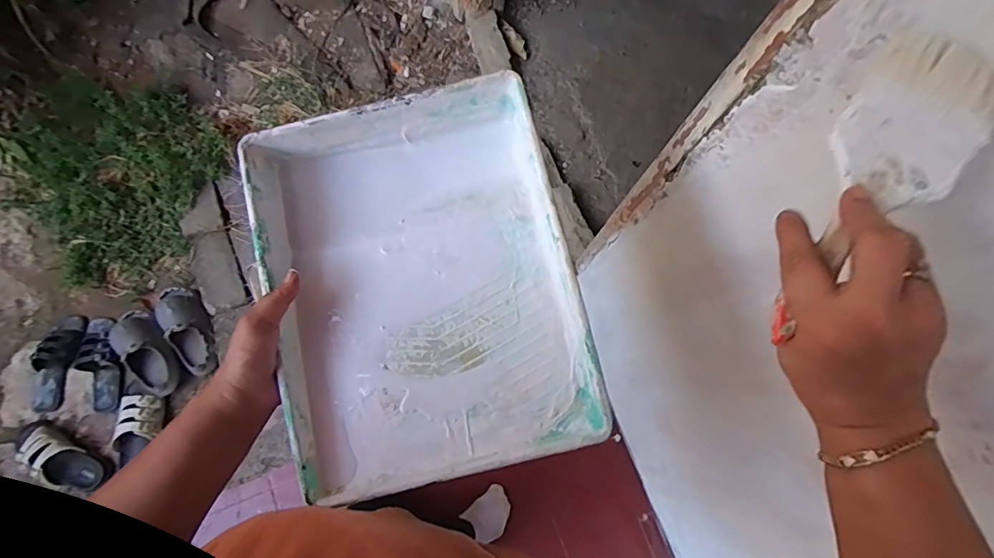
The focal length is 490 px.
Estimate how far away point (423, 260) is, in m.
0.43
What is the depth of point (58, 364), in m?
1.17
